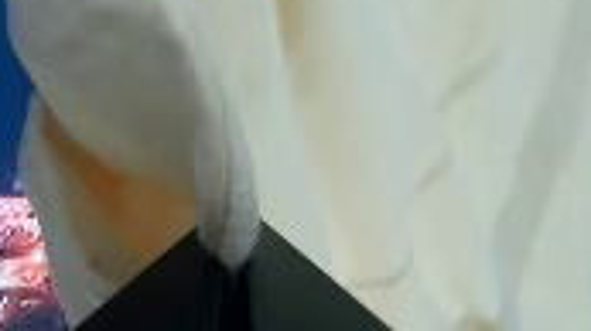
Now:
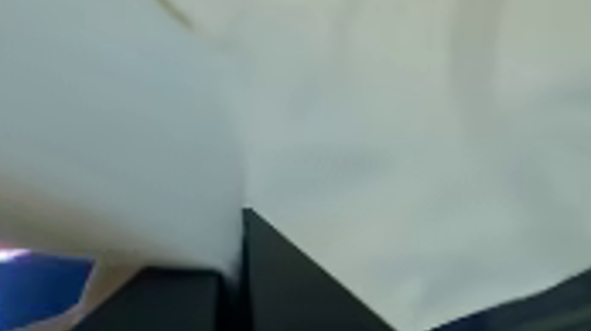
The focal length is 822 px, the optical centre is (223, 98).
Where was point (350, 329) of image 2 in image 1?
on the gripper
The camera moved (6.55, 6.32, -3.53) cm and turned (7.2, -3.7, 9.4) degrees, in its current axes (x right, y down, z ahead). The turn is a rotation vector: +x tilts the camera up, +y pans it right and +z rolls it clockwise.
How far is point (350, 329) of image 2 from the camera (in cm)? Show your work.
In image 1: it moves with the camera, so can't triangulate
Estimated depth ~ 12.7 cm
